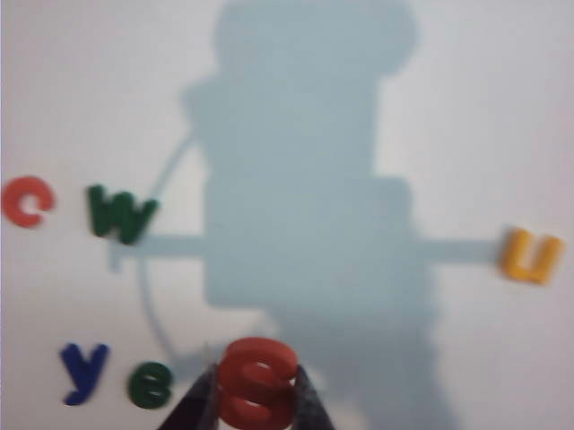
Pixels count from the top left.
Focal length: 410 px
Input: Quick one: depth of pixel <491, 214>? Roughly is fine.
Output: 19 centimeters.
Input: What distance separates pixel <45, 118> from the camera? Roughly is fine.
Output: 19 centimeters.
Input: Give the 3D distance separating pixel <145, 334> and pixel <45, 118>. Roughly is fine.
Output: 11 centimeters.
Input: Give me the direct distance from pixel <491, 214> to pixel <439, 401>. Roughly is fine.
Output: 10 centimeters.
Input: Need depth of pixel <145, 334> from the camera. Roughly is fine.
Output: 21 centimeters.
Input: Judging from the image, how far is pixel <331, 90> from pixel <108, 88>? Roughly is fine.
Output: 10 centimeters.
Input: please estimate depth for pixel <331, 90>
Roughly is fine.
Output: 18 centimeters.
Input: Tell me the distance between the camera and pixel <439, 401>. Roughly is fine.
Output: 21 centimeters.
